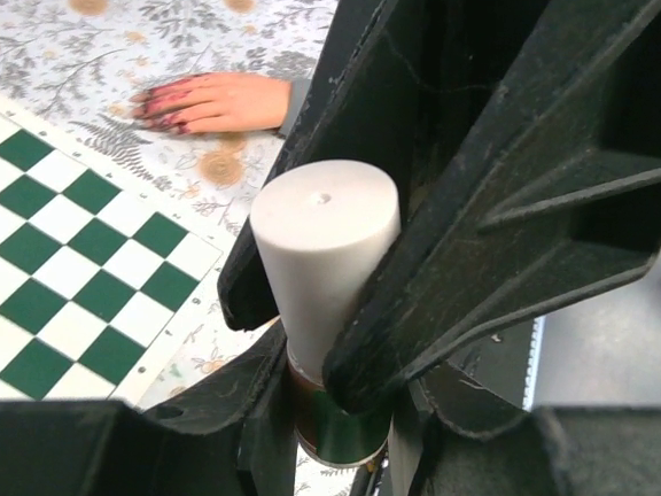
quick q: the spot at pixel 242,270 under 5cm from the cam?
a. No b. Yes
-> a.
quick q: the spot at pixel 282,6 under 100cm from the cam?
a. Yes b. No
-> a.
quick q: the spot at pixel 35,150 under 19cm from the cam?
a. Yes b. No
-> b.
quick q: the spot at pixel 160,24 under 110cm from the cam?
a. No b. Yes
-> b.
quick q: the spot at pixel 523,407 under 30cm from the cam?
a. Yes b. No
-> b.
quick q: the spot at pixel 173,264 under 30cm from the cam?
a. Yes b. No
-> b.
